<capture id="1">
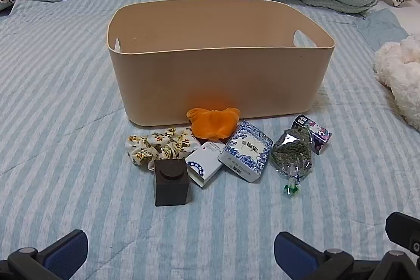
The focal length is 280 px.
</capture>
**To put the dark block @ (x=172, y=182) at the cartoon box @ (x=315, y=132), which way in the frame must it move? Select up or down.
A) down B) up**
B

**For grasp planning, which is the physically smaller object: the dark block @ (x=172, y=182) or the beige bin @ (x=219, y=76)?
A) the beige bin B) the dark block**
B

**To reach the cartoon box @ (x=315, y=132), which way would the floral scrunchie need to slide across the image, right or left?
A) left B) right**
B

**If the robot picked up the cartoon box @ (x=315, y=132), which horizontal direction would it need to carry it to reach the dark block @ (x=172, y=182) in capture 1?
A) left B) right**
A

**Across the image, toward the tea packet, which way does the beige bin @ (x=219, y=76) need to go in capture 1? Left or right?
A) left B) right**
B

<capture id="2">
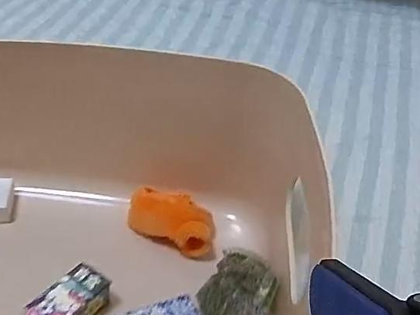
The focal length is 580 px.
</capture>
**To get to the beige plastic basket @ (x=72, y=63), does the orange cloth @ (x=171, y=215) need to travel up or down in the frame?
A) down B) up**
B

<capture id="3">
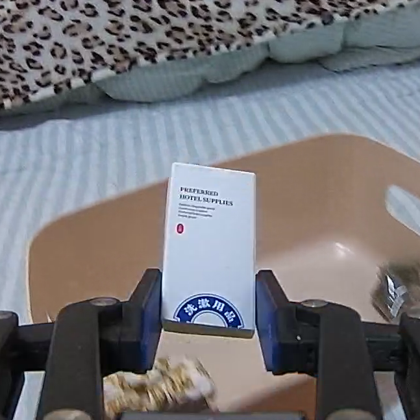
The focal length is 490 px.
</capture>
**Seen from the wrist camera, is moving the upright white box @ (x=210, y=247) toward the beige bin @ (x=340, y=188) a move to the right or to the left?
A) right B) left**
A

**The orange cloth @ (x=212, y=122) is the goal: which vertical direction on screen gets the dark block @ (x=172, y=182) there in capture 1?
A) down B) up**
B

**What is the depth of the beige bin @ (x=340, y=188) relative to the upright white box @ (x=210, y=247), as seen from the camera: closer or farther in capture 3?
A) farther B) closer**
A

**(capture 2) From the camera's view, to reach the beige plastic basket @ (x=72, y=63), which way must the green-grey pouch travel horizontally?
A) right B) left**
B

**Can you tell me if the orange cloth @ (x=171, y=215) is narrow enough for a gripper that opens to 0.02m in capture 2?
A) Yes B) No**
B

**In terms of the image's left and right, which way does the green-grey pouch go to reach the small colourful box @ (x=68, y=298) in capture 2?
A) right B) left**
B

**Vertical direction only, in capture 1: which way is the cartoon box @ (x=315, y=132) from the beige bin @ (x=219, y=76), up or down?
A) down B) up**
A

